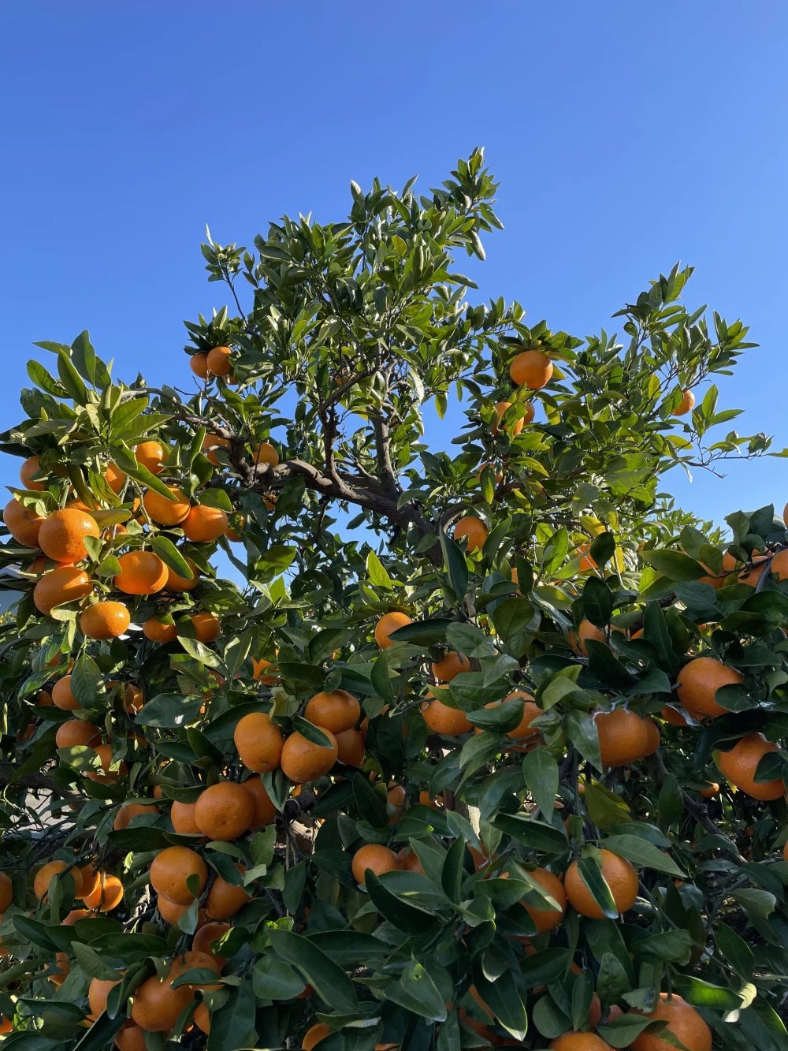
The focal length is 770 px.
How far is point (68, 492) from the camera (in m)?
0.989
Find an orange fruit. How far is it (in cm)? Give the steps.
Position in the image: (614, 881)
Edges: (566, 896), (637, 876)
Size in the image = √((637 - 566)² + (896 - 876)²) = 74 px
Actual size ≈ 6.9 cm
Depth = focal length × actual size / size in the image = 770 × 6.9 / 74 = 71.8 cm
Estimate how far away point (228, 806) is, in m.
0.843
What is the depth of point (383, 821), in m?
0.881
